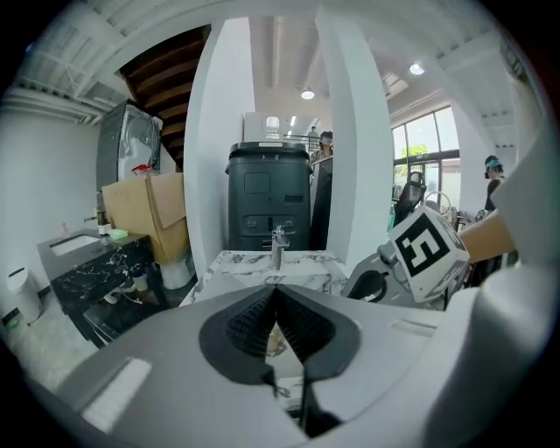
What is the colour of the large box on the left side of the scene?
The large box is brown.
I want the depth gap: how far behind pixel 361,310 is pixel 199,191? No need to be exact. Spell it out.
Six hundred forty-four millimetres.
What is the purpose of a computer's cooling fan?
A cooling fan moves air through the computer to carry heat away from its components.
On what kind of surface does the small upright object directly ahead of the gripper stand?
On a marble-patterned surface.
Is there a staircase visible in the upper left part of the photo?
Yes, there is.
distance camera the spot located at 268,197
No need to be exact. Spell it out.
Seven hundred ninety-one millimetres.
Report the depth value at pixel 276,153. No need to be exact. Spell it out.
Seven hundred thirty-nine millimetres.
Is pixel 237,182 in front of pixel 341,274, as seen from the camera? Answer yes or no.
No.
